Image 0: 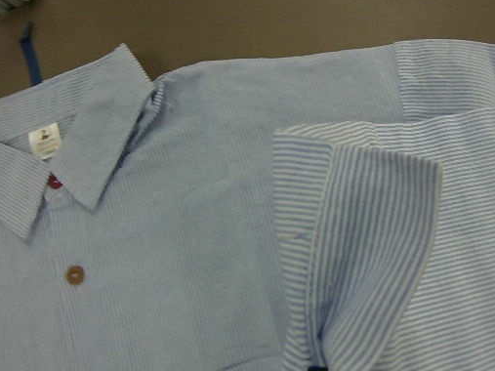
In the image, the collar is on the left.
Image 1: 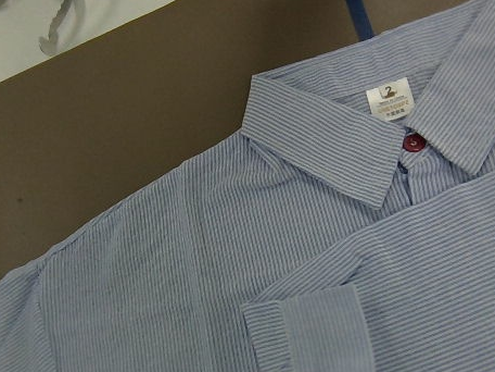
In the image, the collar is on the right.
